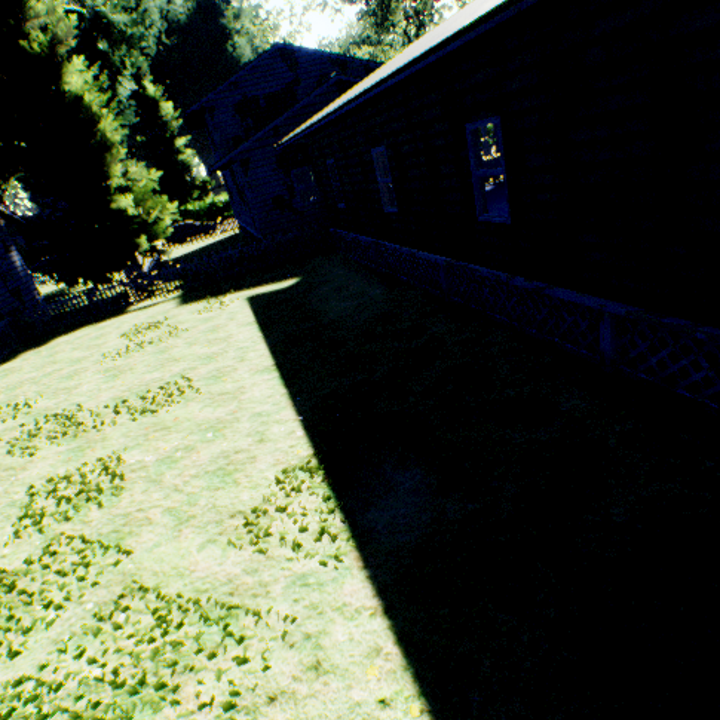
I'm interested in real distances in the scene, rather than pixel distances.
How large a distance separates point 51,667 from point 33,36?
23654mm

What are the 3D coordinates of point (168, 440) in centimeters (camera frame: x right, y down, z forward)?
(-331, 140, 818)

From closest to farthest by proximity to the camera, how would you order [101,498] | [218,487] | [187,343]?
[218,487]
[101,498]
[187,343]

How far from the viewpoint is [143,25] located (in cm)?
3061

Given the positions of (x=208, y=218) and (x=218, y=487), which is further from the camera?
(x=208, y=218)

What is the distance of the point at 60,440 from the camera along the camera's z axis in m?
9.34

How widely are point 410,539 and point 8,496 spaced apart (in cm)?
694

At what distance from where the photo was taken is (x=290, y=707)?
3.52m

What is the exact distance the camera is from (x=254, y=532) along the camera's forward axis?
215 inches

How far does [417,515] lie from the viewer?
505cm

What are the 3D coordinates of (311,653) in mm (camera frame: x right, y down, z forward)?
(-414, 2468, 3880)

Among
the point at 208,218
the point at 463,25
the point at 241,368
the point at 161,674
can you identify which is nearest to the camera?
the point at 161,674

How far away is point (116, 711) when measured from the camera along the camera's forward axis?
3830 mm

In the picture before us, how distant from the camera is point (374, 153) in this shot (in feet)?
41.5

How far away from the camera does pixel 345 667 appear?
3701 millimetres

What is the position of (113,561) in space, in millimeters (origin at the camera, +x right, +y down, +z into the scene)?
(-2936, 2411, 5582)

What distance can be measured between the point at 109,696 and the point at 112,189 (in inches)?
889

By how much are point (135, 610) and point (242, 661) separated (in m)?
1.55

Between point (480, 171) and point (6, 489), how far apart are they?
379 inches

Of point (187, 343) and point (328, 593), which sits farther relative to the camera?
point (187, 343)

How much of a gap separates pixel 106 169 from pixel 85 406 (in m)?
16.3

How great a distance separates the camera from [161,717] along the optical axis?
3628 mm

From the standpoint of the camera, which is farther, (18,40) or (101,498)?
(18,40)
